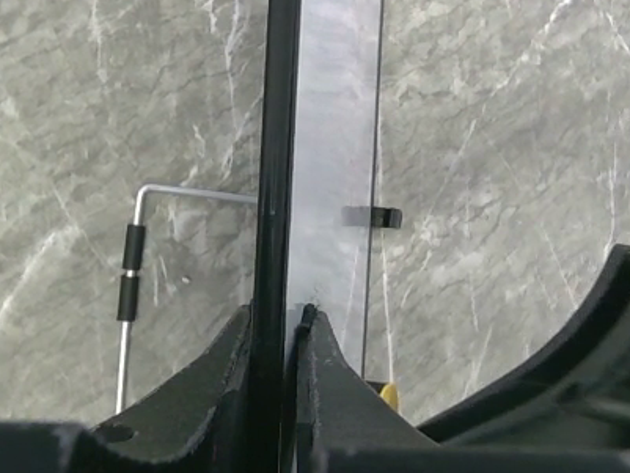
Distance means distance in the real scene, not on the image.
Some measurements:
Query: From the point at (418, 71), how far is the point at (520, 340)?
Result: 221 mm
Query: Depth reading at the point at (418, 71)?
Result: 443 mm
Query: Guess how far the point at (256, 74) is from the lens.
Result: 391 mm
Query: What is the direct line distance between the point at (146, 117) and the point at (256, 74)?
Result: 76 mm
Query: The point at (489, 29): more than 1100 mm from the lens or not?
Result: No
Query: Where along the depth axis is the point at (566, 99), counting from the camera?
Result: 503 mm
